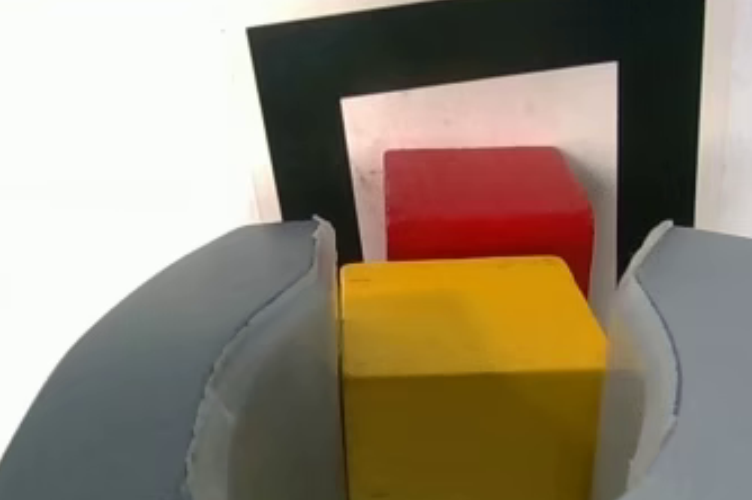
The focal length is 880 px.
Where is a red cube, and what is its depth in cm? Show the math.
Position in the image: (491, 208)
Edges: (386, 221), (595, 221)
Size in the image = 595 - 386 = 209 px
True size ≈ 4.0 cm
Distance = focal length * true size / size in the image = 880 * 4.0 / 209 = 16.8 cm
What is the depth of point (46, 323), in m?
0.231
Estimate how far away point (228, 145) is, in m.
0.205
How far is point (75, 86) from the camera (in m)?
0.200
